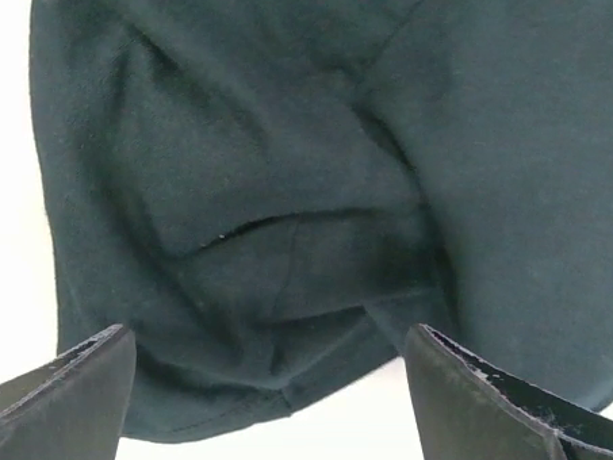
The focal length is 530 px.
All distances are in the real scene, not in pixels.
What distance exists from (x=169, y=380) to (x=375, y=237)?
0.09 meters

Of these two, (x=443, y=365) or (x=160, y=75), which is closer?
(x=443, y=365)

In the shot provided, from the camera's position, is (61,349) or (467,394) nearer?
(467,394)

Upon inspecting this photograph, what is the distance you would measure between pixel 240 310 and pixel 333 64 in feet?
0.28

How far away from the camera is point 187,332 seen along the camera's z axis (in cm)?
17.9

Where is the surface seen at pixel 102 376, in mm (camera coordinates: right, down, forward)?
(-47, 34, 118)

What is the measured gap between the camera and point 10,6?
0.15 m

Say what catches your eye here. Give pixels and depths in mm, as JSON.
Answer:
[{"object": "hem", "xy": [295, 145], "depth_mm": 165}]

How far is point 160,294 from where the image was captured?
17.4 centimetres

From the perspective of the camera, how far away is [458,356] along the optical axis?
0.394 feet

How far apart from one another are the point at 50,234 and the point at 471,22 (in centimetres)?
14.8

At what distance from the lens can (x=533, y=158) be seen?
177mm

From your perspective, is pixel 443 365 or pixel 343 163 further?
pixel 343 163

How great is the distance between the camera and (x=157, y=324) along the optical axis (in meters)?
0.17

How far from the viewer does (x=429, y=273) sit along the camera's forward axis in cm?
19.6

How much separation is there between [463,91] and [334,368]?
0.11 m

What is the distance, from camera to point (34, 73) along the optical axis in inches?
5.87

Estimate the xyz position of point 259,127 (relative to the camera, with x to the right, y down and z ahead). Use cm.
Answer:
(-1.5, -3.1, 16.3)
